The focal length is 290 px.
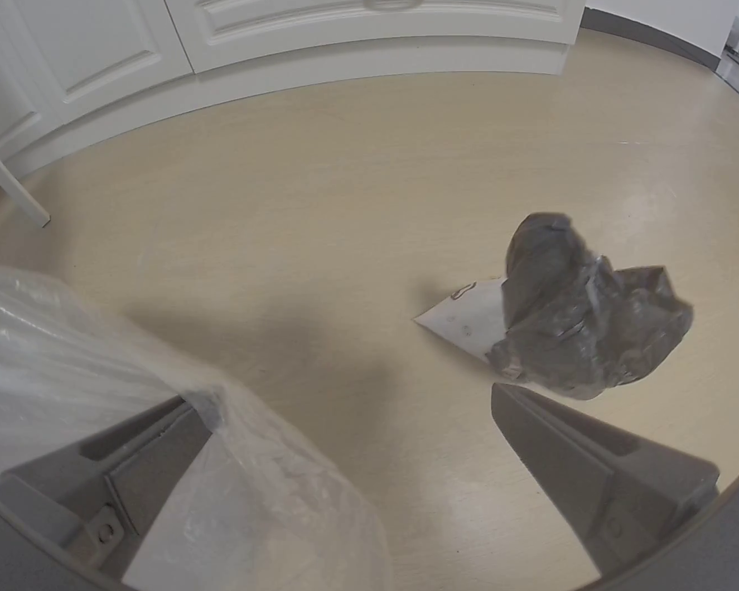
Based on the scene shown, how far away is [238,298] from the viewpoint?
288mm

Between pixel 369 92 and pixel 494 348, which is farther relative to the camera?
pixel 369 92

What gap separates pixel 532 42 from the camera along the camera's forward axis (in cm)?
40.4

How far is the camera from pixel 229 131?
0.429 m

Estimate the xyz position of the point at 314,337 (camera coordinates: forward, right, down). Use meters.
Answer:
(0.267, -0.051, 0.040)

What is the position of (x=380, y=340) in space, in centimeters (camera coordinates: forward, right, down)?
(26.3, 1.0, 4.1)

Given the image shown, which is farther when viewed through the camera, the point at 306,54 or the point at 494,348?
the point at 306,54

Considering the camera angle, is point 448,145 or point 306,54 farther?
point 306,54

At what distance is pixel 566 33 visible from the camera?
37.1cm

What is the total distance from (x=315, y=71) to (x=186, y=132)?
0.943ft

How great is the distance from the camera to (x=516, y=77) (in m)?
0.466

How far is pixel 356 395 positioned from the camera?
24.5cm

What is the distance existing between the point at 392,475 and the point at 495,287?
0.167 meters

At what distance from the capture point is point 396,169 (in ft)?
1.167

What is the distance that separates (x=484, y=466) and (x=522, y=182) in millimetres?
328

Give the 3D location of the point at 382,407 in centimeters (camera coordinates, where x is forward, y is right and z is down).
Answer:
(23.9, 1.2, 9.4)

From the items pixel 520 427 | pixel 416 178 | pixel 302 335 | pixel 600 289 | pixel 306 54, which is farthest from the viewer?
pixel 306 54

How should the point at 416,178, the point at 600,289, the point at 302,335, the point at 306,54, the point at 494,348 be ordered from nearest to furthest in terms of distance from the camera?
the point at 600,289
the point at 494,348
the point at 302,335
the point at 416,178
the point at 306,54

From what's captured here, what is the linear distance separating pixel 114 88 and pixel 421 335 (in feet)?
2.442

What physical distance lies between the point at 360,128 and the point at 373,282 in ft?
0.888

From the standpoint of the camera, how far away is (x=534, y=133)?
14.98 inches

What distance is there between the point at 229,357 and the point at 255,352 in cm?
2.7

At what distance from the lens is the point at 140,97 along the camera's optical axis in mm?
414
